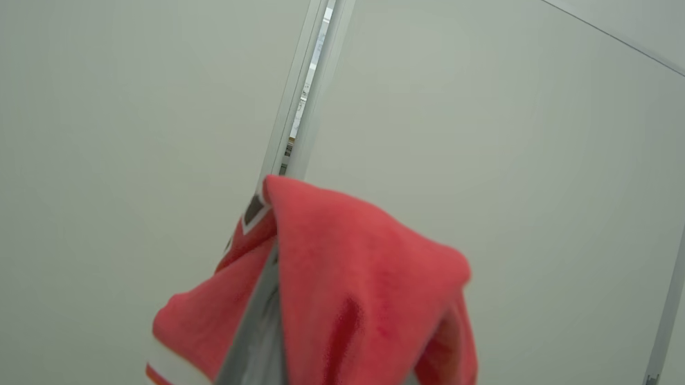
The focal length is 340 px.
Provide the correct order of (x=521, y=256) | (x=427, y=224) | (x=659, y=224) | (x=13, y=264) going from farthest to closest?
(x=659, y=224) > (x=521, y=256) > (x=427, y=224) > (x=13, y=264)

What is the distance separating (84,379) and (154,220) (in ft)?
0.93

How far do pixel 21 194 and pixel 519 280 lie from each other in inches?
37.17

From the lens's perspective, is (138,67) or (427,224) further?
(427,224)

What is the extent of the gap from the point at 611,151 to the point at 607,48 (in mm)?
245

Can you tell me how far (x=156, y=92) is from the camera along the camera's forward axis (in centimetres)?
52.3

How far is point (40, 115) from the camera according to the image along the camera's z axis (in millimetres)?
468

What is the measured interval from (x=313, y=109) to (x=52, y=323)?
1.807 feet

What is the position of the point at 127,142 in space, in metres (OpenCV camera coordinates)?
(-0.343, -0.079, 0.512)

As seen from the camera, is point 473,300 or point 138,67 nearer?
point 138,67

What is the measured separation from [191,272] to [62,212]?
0.711 feet

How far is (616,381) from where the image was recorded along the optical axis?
34.64 inches

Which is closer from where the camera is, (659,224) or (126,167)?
(126,167)

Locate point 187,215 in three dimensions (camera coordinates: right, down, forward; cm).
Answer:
(-26.1, 3.9, 55.1)

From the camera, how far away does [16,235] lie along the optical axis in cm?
46.4

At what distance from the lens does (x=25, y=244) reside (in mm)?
469

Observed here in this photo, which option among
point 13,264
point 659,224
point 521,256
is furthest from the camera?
point 659,224

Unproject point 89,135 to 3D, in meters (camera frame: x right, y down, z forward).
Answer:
(-0.394, -0.089, 0.493)

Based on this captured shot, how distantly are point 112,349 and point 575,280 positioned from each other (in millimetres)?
971

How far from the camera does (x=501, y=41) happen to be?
0.72m

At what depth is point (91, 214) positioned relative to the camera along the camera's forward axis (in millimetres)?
500

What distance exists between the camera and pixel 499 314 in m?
0.76

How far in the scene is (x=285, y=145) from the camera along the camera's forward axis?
602 mm
